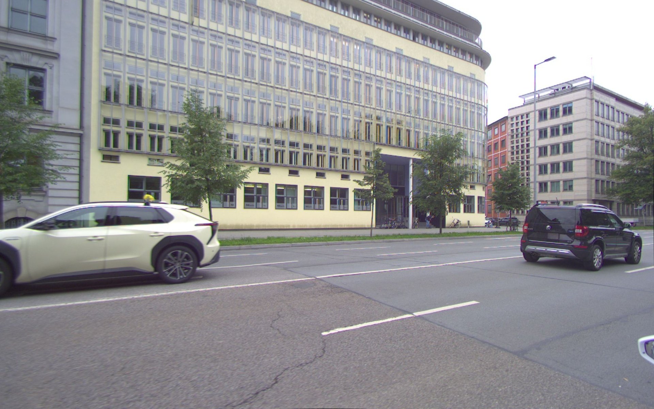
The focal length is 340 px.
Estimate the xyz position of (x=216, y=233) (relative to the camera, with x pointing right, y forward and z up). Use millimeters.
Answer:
(-2372, 7068, -530)

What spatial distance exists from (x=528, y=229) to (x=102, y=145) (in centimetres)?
2324

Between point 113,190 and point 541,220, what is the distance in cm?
2271

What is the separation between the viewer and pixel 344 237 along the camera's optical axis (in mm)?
18212

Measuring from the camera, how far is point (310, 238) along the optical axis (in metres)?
17.3

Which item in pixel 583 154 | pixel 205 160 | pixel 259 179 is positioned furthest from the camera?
pixel 583 154

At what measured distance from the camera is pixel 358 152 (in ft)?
101

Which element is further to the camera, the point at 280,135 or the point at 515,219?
the point at 280,135

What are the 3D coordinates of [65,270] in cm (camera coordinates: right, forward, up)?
(-455, 577, -106)

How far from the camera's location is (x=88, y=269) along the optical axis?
5922mm

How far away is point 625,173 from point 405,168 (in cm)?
3606

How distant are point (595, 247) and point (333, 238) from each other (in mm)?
11325

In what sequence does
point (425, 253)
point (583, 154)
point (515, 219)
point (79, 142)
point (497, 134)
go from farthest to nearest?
point (497, 134)
point (583, 154)
point (79, 142)
point (425, 253)
point (515, 219)

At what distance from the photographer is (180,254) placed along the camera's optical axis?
668cm

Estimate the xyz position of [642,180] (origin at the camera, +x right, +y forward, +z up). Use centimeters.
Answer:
(4368, 4676, 353)

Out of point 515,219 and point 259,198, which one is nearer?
point 515,219

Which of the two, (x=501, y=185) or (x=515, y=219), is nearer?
(x=515, y=219)

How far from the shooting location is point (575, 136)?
54086 millimetres

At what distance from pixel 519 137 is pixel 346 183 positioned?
48.3m

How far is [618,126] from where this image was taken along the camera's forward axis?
50.3 meters

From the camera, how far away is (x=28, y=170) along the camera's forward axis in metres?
12.3

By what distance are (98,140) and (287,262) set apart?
18.1m

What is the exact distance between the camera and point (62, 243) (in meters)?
5.75
